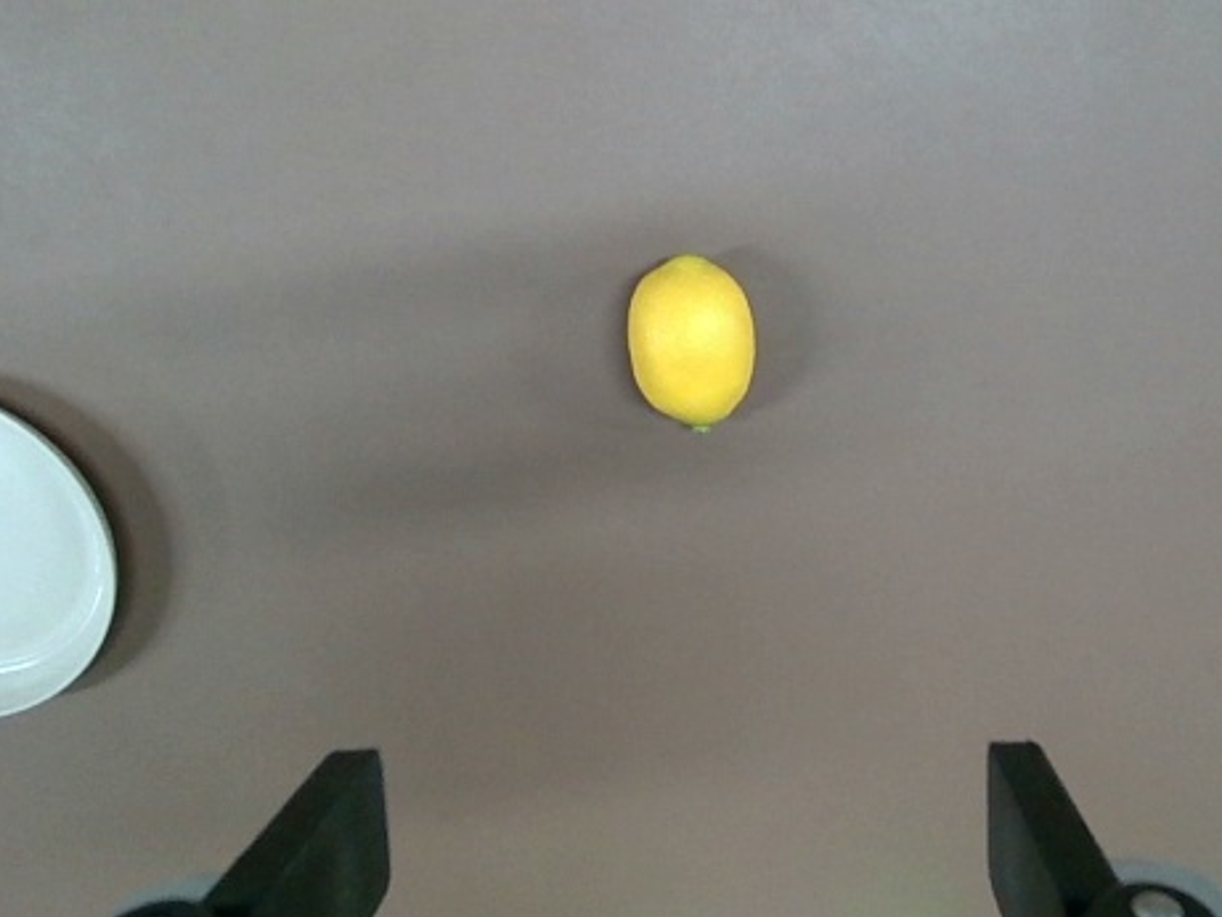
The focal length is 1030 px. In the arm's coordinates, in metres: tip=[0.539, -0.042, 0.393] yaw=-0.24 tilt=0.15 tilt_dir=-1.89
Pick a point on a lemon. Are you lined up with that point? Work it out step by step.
Lemon: at (687, 316)
Where the gripper would land: (734, 320)
Gap right in the image ≈ -0.022 m
Gap up in the image ≈ 0.003 m
Image right, in the arm's axes = (cos(yaw), sin(yaw)) = (cos(-0.24), sin(-0.24)) = (0.971, -0.238)
Image up, in the arm's axes = (-sin(yaw), cos(yaw)) = (0.238, 0.971)
Move = gap right × image right + gap up × image up = -0.022 × (0.971, -0.238) + 0.003 × (0.238, 0.971) = (-0.021, 0.008) m
New position = tip + move = (0.539, -0.042) + (-0.021, 0.008) = (0.518, -0.034) m
Distance to move = √((-0.021)² + 0.008²) = 0.022 m
Lined up (within 0.02 m)? 0.022 ≥ 0.02, so no
